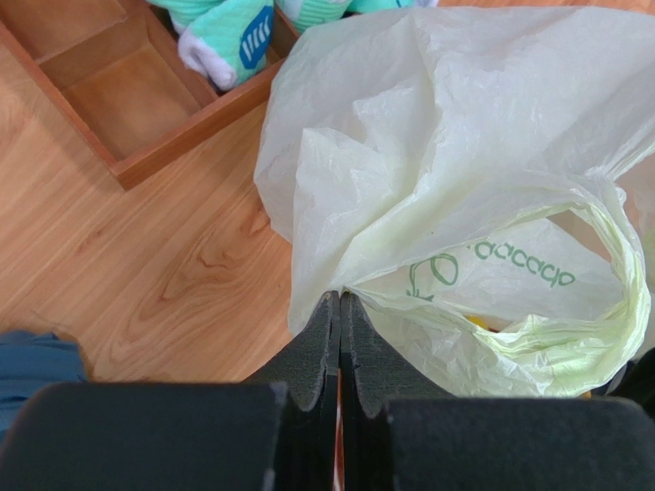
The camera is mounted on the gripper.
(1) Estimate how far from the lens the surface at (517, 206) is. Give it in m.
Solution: Around 0.157 m
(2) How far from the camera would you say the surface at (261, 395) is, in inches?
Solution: Around 1.3 in
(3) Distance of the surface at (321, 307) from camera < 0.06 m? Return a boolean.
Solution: False
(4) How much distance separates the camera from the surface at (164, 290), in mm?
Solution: Around 343 mm
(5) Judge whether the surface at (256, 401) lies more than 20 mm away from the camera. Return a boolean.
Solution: True
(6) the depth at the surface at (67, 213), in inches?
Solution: Around 13.1 in
